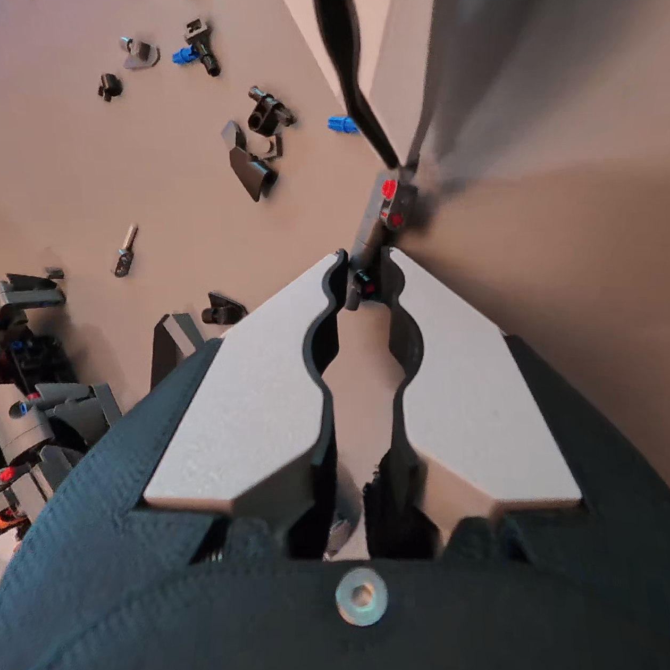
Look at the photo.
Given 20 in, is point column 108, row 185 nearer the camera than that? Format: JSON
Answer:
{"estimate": true}
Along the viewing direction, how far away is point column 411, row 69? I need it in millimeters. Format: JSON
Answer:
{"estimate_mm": 89}
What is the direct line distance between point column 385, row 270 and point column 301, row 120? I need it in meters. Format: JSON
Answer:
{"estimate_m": 0.081}
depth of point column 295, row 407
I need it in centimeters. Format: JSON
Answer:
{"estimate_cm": 8.0}
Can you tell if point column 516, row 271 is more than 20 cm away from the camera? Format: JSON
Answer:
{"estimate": false}
